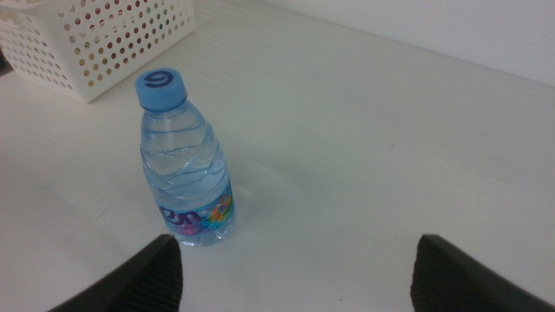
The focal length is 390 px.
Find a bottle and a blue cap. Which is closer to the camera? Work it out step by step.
Bottle: at (184, 161), depth ≈ 28.8 cm
Blue cap: at (160, 90), depth ≈ 25.8 cm
Compare the depths: 25.8 < 28.8
Closer: blue cap
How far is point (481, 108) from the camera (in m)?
0.474
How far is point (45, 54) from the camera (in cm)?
48.5
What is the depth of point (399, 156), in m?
0.430
